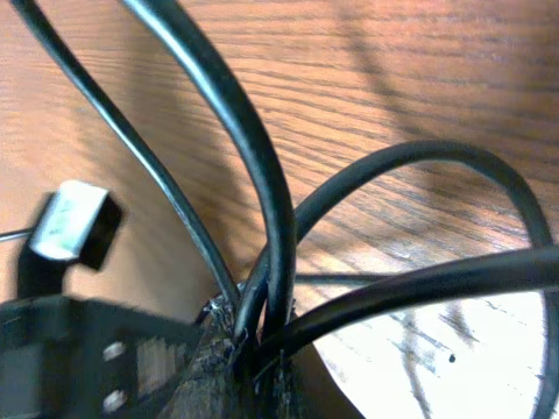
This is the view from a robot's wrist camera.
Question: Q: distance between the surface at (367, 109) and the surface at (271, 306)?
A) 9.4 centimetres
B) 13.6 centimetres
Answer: A

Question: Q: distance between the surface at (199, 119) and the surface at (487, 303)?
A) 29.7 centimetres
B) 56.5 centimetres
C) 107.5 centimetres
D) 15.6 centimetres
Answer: D

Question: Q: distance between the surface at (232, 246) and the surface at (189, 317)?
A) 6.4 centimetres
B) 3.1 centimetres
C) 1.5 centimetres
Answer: A

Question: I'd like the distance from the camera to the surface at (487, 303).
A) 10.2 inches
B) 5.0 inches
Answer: B

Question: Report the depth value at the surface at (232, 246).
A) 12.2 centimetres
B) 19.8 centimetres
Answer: B

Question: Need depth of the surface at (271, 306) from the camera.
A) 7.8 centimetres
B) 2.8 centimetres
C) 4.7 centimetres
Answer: A

